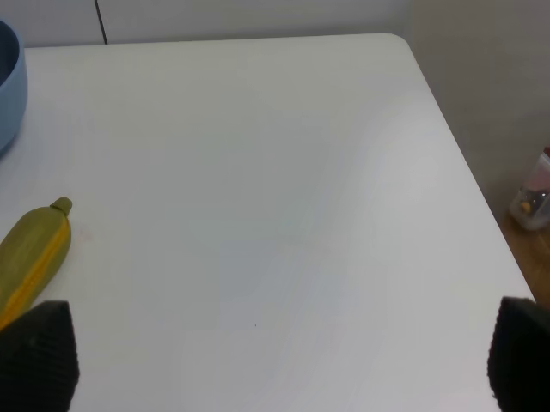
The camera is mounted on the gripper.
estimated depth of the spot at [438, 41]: 78.2 cm.
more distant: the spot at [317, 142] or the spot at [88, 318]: The spot at [317, 142].
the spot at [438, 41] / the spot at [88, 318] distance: 62.6 cm.
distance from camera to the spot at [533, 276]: 121.9 cm.
